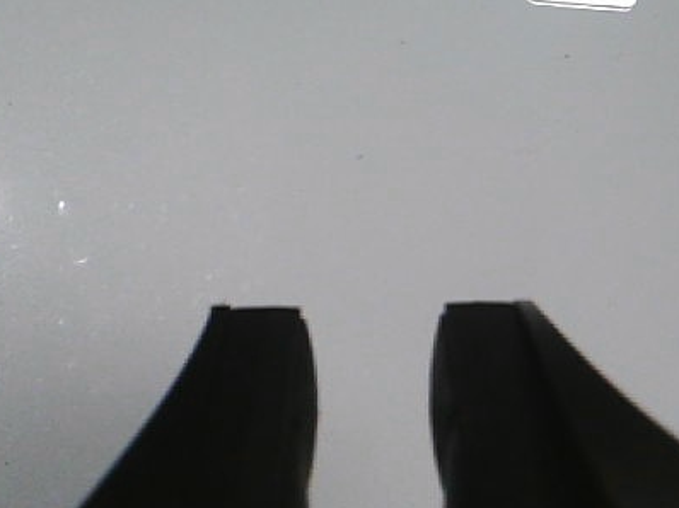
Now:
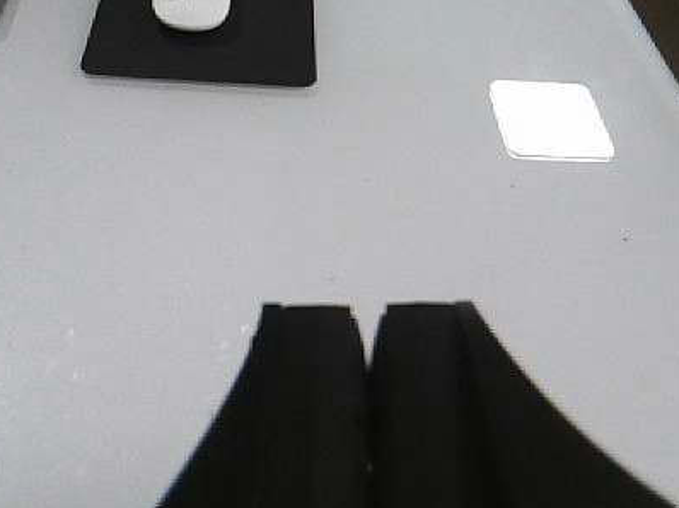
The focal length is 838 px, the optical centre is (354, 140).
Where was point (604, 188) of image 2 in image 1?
[668, 61]
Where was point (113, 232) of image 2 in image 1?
[113, 91]
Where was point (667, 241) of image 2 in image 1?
out of view
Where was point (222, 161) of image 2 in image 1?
[237, 11]
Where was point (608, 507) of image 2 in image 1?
on the gripper
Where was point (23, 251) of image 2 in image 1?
[10, 108]
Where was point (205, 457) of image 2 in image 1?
on the gripper
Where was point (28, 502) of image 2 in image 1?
[21, 394]
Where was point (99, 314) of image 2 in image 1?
[98, 185]
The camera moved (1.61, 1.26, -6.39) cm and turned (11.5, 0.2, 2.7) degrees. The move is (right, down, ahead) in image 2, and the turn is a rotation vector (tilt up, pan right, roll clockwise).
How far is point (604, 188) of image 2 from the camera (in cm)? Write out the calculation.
Same point in image 1: (668, 61)
Lens distortion: small
With the camera's turn undone = (668, 61) rotated by (-11.5, -0.2, -2.7) degrees = (664, 215)
Parallax in x = 664 - 604 = 60 px
Pixels from centre = 664 - 354 = 310 px
Depth = (focal length * move right - pixels from centre * move ahead) / parallax = (838 * 1.61 - 310 * (-6.39)) / 60 = (1349.18 - (-1980.9)) / 60 = 3330.08 / 60 = 55.5 cm
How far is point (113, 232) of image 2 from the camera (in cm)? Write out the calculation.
Same point in image 1: (113, 91)
Lens distortion: small
With the camera's turn undone = (113, 91) rotated by (-11.5, -0.2, -2.7) degrees = (109, 272)
Parallax in y = 272 - 232 = 40 px
Pixels from centre = 272 - 140 = 132 px
Depth = (focal length * move down - pixels from centre * move ahead) / parallax = (838 * 1.26 - 132 * (-6.39)) / 40 = (1055.88 - (-843.48)) / 40 = 1899.36 / 40 = 47.5 cm
